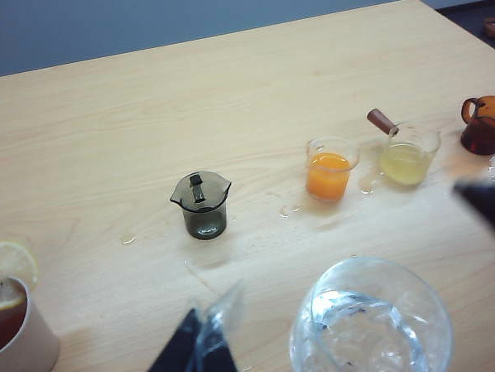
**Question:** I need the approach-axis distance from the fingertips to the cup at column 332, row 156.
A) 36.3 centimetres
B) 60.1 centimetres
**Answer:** A

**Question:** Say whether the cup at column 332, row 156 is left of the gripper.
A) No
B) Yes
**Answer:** A

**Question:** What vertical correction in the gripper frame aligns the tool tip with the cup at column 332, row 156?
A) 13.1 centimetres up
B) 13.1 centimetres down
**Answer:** B

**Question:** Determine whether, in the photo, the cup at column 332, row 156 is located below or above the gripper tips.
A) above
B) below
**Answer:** A

